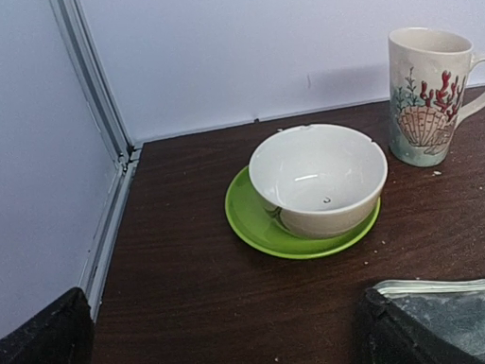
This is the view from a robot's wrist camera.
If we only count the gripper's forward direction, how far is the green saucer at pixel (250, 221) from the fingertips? Around 6.8 inches
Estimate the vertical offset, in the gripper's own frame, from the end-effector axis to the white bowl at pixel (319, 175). Down: 2.5 inches
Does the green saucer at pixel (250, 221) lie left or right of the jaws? Right
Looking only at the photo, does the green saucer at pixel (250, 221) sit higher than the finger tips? Yes
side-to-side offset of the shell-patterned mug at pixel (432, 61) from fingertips Right: 7.6 inches
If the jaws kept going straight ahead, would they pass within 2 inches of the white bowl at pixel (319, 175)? No
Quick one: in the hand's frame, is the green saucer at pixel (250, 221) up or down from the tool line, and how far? Down: 3.8 inches
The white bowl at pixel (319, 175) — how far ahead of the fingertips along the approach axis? Around 8.0 inches
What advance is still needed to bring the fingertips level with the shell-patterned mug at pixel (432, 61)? Around 7.4 inches
